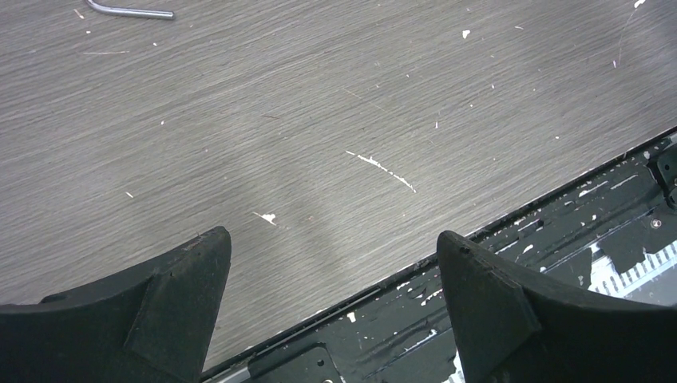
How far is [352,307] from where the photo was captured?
1.063 ft

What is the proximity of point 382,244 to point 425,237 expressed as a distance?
0.044 metres

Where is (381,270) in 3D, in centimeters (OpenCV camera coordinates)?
(4.1, 7.4, 33.0)

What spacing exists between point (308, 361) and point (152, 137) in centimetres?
24.4

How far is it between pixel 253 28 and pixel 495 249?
323 mm

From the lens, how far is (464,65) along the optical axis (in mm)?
358

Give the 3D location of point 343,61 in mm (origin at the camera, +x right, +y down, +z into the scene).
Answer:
(5, -129, 337)

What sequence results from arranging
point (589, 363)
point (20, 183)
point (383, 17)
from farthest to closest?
point (383, 17) > point (20, 183) > point (589, 363)

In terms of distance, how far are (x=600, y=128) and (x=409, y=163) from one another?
230 millimetres

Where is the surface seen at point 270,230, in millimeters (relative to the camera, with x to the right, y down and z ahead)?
(-62, 33, 316)

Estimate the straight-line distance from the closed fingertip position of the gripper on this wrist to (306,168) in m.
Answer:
0.182

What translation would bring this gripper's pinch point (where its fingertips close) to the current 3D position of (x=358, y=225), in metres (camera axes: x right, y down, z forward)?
(0.022, 0.012, 0.180)

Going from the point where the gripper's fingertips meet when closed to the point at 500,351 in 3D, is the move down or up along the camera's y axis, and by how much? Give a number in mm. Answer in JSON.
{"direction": "down", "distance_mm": 24}

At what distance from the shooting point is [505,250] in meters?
0.352

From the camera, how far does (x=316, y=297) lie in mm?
319

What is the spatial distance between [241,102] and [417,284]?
0.791 feet

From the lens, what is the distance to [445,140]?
0.349 meters

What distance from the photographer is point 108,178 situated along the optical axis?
0.297 metres

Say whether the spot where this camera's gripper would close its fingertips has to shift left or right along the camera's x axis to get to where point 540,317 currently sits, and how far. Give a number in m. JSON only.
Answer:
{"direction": "right", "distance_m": 0.046}

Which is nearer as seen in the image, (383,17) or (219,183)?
(219,183)

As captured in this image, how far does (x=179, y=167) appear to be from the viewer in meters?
0.307

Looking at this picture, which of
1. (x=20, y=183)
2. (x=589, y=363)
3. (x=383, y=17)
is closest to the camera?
(x=589, y=363)

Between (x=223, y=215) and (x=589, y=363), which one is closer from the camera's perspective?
(x=589, y=363)

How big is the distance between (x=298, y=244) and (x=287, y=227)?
1.9 centimetres

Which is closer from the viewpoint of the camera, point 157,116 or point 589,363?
point 589,363

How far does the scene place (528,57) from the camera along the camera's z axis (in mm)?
371

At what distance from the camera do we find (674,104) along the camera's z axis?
39.8cm
